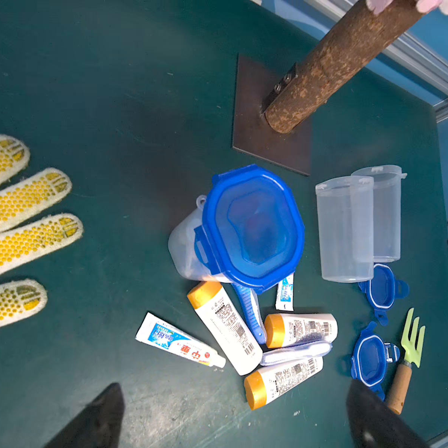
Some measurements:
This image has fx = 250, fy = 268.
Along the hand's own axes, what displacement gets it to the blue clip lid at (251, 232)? right: 13 millimeters, up: 7 millimeters, forward: 116 millimeters
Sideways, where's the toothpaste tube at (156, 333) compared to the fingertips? left: 85 millimeters
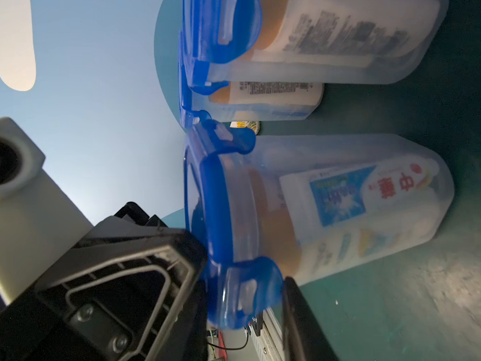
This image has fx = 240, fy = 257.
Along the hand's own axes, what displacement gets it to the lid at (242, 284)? right: 1 millimeter, up: 12 millimeters, back: 4 millimeters
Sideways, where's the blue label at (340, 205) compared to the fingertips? right: 46 millimeters
